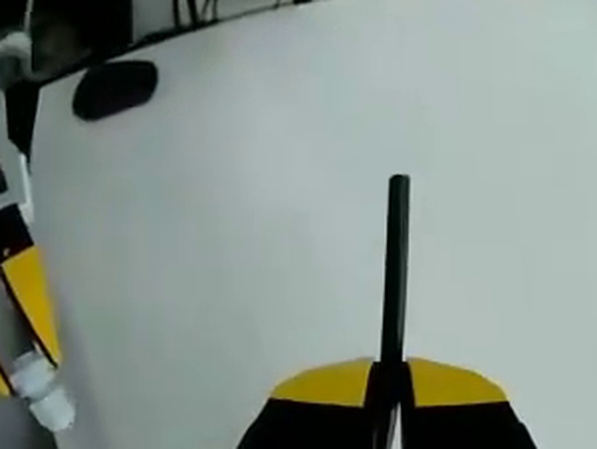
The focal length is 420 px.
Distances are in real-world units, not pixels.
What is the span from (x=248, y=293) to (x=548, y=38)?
19.35 inches

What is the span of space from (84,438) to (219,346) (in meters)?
0.121

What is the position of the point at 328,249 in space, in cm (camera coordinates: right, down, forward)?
(2.1, 1.8, 30.1)

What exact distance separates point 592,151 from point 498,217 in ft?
0.480

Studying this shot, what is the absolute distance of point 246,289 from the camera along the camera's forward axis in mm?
288

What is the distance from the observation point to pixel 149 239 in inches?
12.30

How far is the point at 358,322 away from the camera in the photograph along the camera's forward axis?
270 mm

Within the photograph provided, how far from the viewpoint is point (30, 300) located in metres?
0.151

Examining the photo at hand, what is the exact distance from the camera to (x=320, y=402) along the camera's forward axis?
8.3 cm

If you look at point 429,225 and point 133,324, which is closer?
point 133,324

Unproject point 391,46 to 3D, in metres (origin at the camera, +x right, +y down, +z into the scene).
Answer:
(0.102, -0.200, 0.435)

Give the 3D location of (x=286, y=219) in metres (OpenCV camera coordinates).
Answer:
(-0.009, -0.004, 0.317)

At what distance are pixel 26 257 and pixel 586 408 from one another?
330mm

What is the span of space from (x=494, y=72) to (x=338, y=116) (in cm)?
19.4

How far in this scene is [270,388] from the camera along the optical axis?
0.820 feet

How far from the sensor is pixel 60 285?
292mm

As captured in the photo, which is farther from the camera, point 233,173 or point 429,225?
point 233,173

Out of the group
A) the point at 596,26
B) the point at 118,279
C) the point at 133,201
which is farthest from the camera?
the point at 596,26

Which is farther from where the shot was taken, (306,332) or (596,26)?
(596,26)

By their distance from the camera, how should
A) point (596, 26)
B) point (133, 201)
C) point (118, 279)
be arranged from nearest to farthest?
1. point (118, 279)
2. point (133, 201)
3. point (596, 26)

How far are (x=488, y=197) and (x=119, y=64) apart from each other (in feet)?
1.278

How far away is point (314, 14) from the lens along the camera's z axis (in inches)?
18.82

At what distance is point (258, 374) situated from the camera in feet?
0.837
